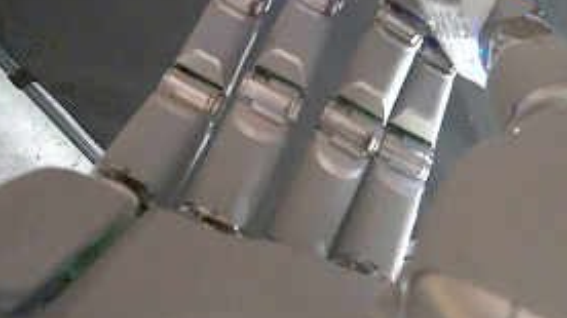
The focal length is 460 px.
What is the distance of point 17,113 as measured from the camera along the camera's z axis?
766 mm

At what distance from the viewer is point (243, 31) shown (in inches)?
4.53

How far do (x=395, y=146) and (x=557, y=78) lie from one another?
0.04m

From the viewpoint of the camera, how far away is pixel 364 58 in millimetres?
118

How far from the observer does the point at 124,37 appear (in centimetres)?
66.6

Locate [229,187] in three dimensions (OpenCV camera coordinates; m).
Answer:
(-0.012, 0.006, 0.107)

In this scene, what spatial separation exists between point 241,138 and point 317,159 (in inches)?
0.76

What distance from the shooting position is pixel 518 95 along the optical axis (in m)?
0.09

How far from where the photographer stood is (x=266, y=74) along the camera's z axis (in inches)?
4.53

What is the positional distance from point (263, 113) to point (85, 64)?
668 mm

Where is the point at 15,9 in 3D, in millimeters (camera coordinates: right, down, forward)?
(-369, -194, 656)

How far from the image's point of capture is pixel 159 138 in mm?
103

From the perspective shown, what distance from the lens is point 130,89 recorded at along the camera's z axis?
72.4cm

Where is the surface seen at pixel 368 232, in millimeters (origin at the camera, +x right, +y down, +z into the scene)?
(22, 17, 113)

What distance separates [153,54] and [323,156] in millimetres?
616

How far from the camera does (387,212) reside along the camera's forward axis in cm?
11.5
